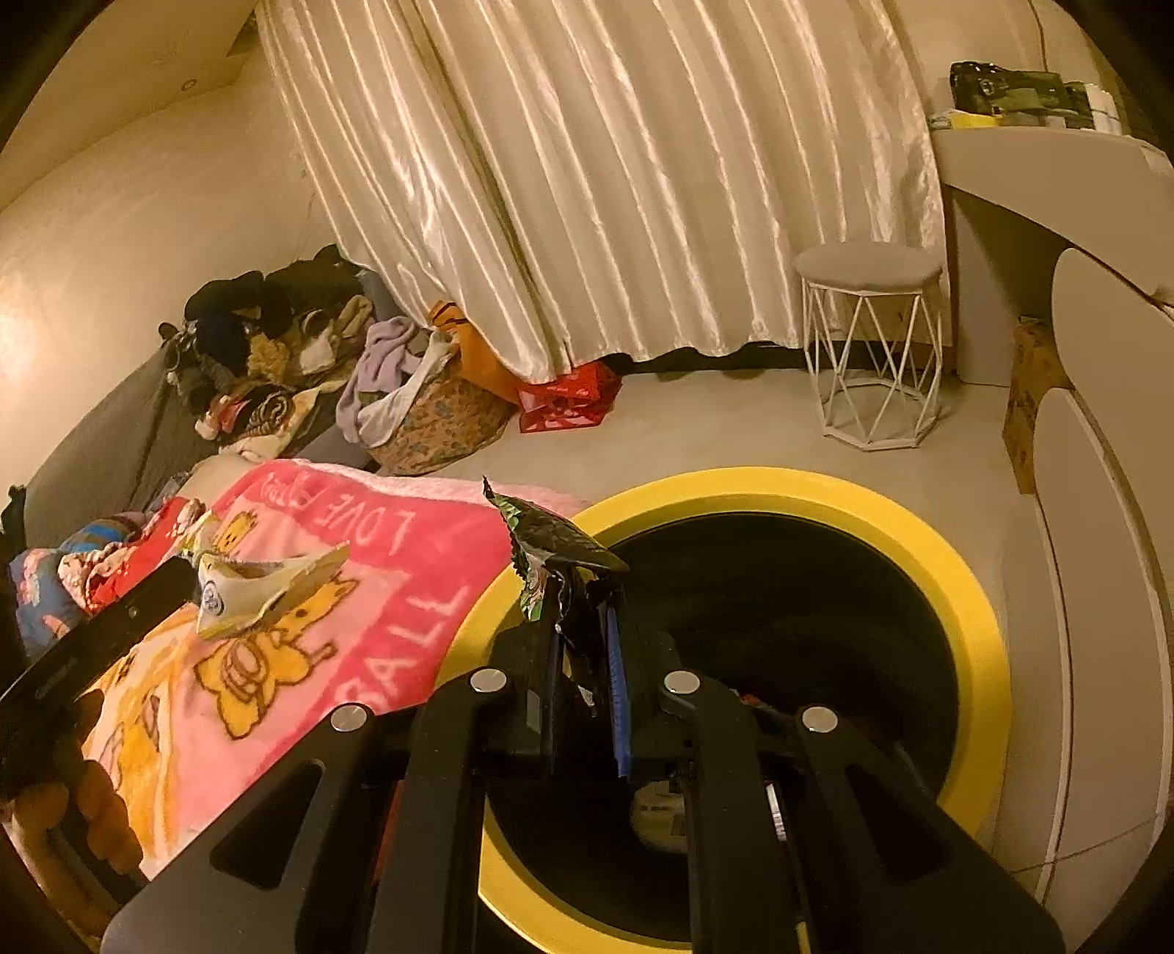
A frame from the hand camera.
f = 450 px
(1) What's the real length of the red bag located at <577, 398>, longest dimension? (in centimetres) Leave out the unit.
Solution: 34.9
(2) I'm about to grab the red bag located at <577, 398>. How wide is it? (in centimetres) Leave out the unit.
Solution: 18.3
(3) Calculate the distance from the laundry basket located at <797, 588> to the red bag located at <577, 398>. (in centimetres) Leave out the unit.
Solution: 131.1
